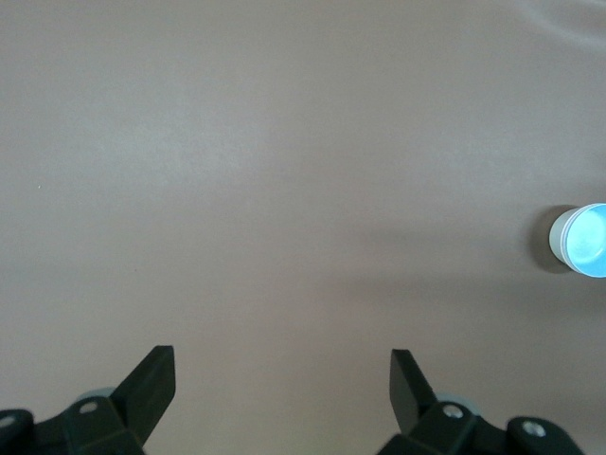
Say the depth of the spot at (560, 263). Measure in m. It's roughly 0.640 m from the lens.
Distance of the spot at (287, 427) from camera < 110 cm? Yep.
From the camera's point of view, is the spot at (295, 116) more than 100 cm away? Nope.
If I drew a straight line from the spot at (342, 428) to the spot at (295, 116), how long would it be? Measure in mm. Estimated: 556 mm.
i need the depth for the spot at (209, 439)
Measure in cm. 65.8 cm, roughly.
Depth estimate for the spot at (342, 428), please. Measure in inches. Its depth is about 26.0 in.
